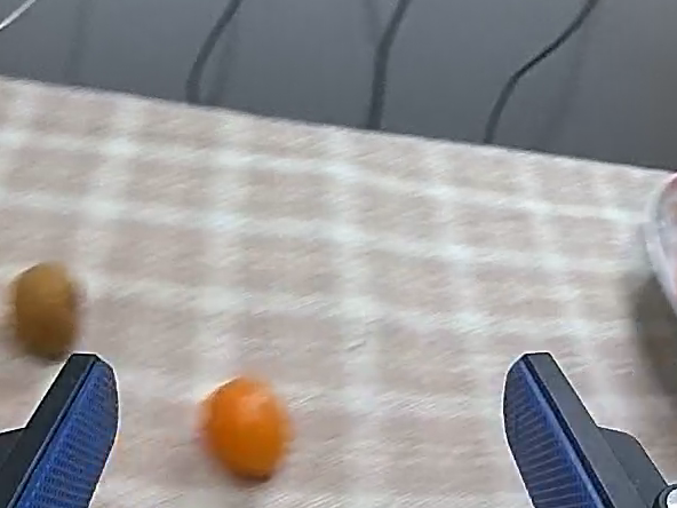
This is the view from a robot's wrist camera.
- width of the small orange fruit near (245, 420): 1.0 inches
